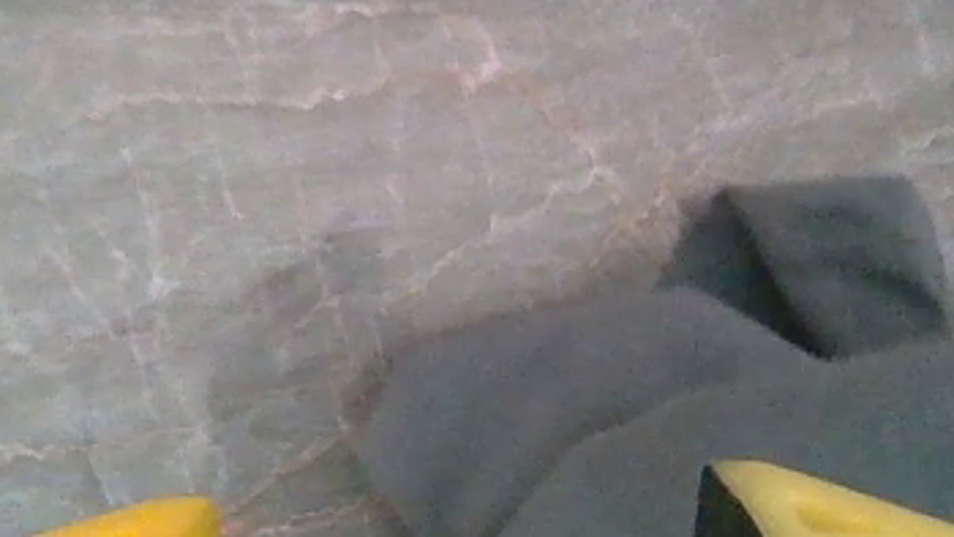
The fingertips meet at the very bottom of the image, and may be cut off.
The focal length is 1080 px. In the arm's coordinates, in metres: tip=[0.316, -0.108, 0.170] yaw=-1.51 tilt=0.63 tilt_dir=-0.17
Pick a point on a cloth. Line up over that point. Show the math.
Cloth: pixel (562, 396)
Going straight down, the gripper lands at: (358, 384)
Gap right in the picture: about 0.046 m
Gap up in the picture: about -0.003 m
Picture right, in the arm's axes = (cos(yaw), sin(yaw)) = (cos(-1.51), sin(-1.51)) = (0.061, -0.998)
Picture up, in the arm's axes = (-sin(yaw), cos(yaw)) = (0.998, 0.061)
Move = gap right * picture right + gap up * picture up = 0.046 * (0.061, -0.998) + (-0.003) * (0.998, 0.061) = (0.000, -0.046) m
Goal = tip + move = (0.316, -0.108) + (0.000, -0.046) = (0.316, -0.154) m
Distance to move = sqrt(0.000^2 + (-0.046)^2) = 0.046 m
Already lined up (within 0.02 m)? 0.046 >= 0.02, so no
